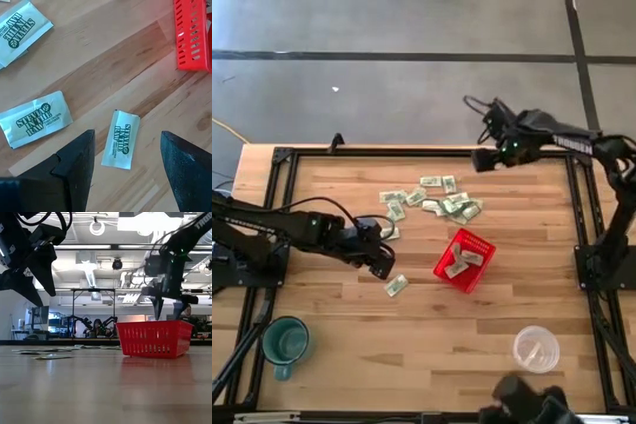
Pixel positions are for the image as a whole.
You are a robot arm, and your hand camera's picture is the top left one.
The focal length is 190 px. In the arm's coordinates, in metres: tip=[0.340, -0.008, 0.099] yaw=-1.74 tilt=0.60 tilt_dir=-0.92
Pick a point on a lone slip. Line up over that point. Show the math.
Lone slip: pixel (121, 139)
Going straight down, the gripper lands at: (82, 132)
Error right in the picture ~ 0.045 m
Error up in the picture ~ -0.010 m
Picture right, in the arm's axes = (cos(yaw), sin(yaw)) = (cos(-1.74), sin(-1.74)) = (-0.168, -0.986)
Picture up, in the arm's axes = (-sin(yaw), cos(yaw)) = (0.986, -0.168)
Move = error right * picture right + error up * picture up = 0.045 * (-0.168, -0.986) + (-0.010) * (0.986, -0.168) = (-0.017, -0.043) m
Target = tip + move = (0.340, -0.008) + (-0.017, -0.043) = (0.323, -0.051) m
Distance to move = sqrt((-0.017)**2 + (-0.043)**2) = 0.046 m
Lined up before moving (within 0.02 m)? 0.046 >= 0.02, so no
